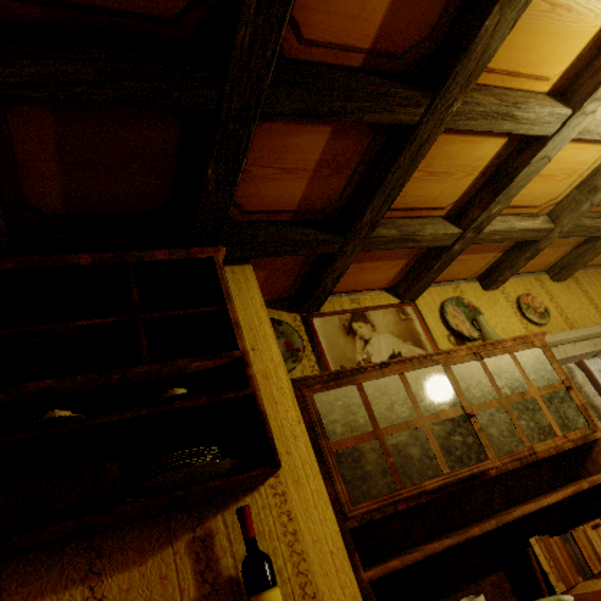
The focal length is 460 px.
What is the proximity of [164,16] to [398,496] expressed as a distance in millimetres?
2034

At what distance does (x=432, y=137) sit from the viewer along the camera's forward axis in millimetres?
1966

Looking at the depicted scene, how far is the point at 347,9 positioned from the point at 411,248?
153cm

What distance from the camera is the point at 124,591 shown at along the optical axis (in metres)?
1.49

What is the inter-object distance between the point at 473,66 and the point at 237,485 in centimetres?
174

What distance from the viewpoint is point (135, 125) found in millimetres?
1594

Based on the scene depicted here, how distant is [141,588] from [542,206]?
3103 mm

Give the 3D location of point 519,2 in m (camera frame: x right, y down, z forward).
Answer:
(0.73, -1.00, 1.53)

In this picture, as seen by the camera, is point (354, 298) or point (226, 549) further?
point (354, 298)

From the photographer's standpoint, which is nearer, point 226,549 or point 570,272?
point 226,549

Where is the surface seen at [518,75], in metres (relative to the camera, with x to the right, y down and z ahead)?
(0.94, -0.98, 1.99)

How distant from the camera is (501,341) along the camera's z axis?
2.82 meters

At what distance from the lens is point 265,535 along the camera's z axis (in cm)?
172

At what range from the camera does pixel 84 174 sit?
1.70 m

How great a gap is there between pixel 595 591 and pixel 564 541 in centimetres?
34

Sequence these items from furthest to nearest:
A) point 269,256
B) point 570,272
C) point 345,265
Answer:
point 570,272
point 345,265
point 269,256

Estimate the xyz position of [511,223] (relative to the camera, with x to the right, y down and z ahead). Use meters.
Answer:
(1.37, -0.50, 3.02)

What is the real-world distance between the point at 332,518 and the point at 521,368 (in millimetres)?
1582

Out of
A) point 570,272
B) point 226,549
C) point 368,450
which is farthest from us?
point 570,272

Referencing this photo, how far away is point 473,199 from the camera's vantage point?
8.90ft

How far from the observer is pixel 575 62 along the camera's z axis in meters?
2.04

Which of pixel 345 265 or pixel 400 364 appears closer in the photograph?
pixel 400 364

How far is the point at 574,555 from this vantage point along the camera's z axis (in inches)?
95.7
